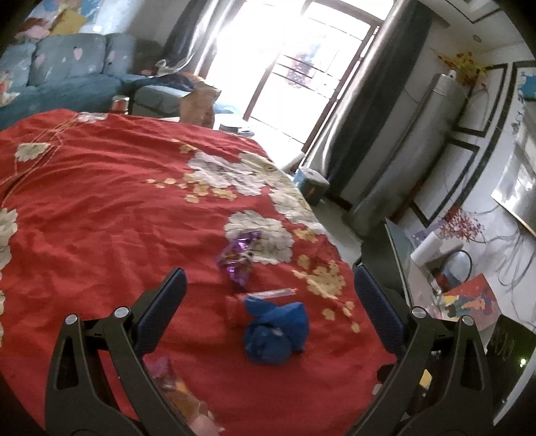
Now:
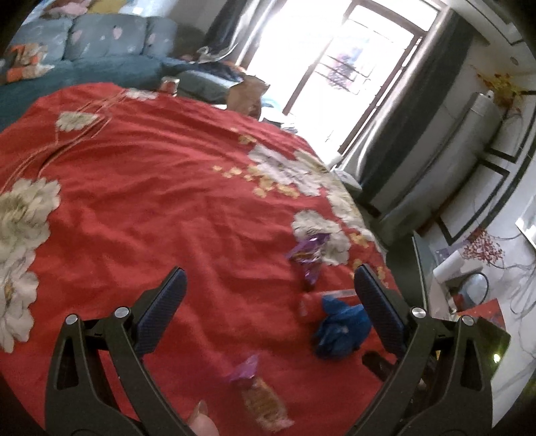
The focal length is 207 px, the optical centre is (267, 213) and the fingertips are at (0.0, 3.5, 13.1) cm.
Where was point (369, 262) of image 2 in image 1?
[318, 257]
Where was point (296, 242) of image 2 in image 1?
[227, 244]
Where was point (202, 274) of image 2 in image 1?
[126, 282]
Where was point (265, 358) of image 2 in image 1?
[186, 362]
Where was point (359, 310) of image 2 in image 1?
[289, 310]
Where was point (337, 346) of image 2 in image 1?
[269, 349]
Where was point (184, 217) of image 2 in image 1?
[114, 231]
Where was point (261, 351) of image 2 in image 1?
[184, 355]
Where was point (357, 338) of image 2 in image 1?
[295, 340]
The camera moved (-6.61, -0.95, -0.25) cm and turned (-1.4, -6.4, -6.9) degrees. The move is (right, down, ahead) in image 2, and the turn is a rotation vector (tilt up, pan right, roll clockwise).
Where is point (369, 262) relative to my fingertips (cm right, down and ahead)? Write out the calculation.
Match in image 1: (318, 257)
Lens distortion: too large to triangulate
Depth by eye ≈ 32.0 cm
Right of the camera ≈ 17.6 cm
Down from the camera ≈ 8.5 cm
Offset = (right, down, depth) − fingertips = (17.6, 8.5, 32.0) − (0.0, 3.5, 13.1) = (17.6, 5.0, 18.9) cm
Is that point where the fingertips would close? no
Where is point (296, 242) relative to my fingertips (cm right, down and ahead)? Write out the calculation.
Match in image 1: (227, 244)
Lens distortion: small
With the camera's turn undone = (227, 244) rotated by (1.4, 6.4, 6.9) degrees = (248, 235)
Shift in x = 248 − 296 = -48 px
Pixels from centre = 248 − 267 = -19 px
Depth = (focal length × move right − pixels from centre × move ahead) ÷ shift = (207 × (-6.61) − (-19) × (-0.25)) ÷ (-48) = (-1368.27 − 4.75) ÷ (-48) = -1373.02 ÷ (-48) = 28.6 cm
Right of the camera = (x − centre x) × depth ÷ focal length = (296 − 267) × 28.6 ÷ 207 = 4.0 cm
Down from the camera = (y − centre y) × depth ÷ focal length = (242 − 213) × 28.6 ÷ 207 = 4.0 cm
Offset = (right, down, depth) − fingertips = (4.0, 4.0, 28.6) − (0.0, 3.5, 13.1) = (4.0, 0.5, 15.5) cm
Is that point where the fingertips would close? no
